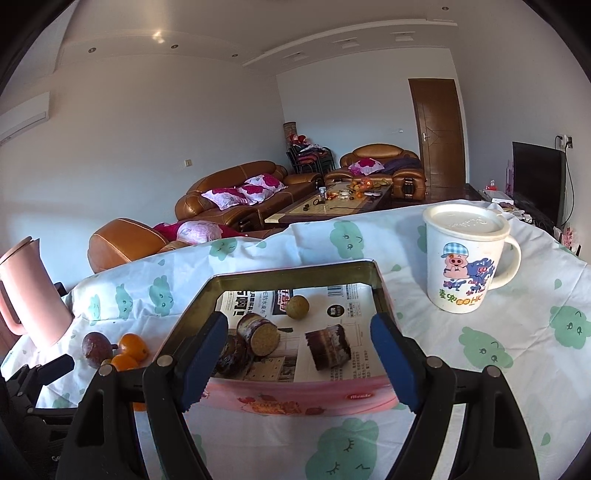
The scene depth at pixel (436, 145) is 3.20 metres.
From where the picture was taken, pixel (343, 137) is about 3.86 metres away.
From the viewpoint of this photo, pixel (170, 203) is 2.39 metres away.
The 3D distance between pixel (436, 145) and pixel (479, 350) comes to 4.37 metres.
Seen from the camera, pixel (351, 115) lies at a depth of 3.60 metres.
Of pixel (479, 350) and pixel (216, 254), the camera is closer to pixel (479, 350).
A string stretched from pixel (351, 115) to pixel (170, 203) would measure 3.44 metres.
